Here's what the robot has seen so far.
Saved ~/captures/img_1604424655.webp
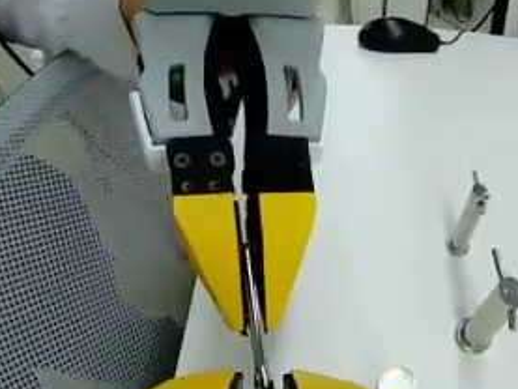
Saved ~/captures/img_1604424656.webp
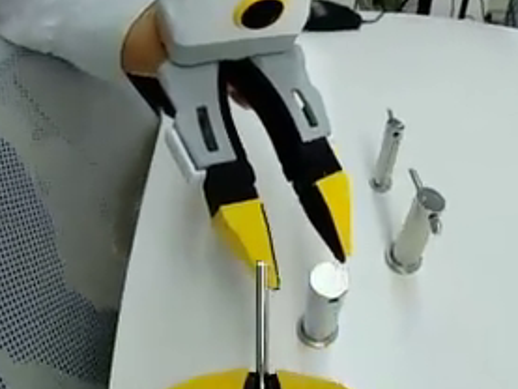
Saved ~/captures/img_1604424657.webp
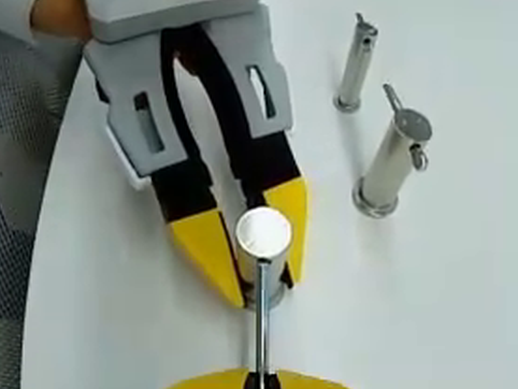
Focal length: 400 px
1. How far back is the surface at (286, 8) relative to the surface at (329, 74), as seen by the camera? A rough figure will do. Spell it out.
Four centimetres
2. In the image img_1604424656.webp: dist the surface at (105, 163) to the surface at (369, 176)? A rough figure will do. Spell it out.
Twenty-two centimetres
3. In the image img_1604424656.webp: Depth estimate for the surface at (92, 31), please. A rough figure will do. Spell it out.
Twenty-four centimetres
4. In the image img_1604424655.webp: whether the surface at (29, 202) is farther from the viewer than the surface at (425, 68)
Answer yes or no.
No
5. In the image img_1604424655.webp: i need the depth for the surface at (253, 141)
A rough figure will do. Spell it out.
Fifteen centimetres
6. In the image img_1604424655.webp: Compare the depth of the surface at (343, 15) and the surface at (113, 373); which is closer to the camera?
The surface at (113, 373)
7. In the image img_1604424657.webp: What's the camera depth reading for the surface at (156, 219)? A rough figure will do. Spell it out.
Twenty-one centimetres
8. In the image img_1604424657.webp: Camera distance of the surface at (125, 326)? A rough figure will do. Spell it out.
Eighteen centimetres
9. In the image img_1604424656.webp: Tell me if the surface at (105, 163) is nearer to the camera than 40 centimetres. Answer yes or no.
Yes
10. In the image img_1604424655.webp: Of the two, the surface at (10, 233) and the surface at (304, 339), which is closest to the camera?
The surface at (10, 233)
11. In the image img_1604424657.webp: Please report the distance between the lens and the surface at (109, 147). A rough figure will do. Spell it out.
Twenty-three centimetres
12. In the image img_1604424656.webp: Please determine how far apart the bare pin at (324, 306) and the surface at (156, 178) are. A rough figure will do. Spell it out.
Twenty centimetres
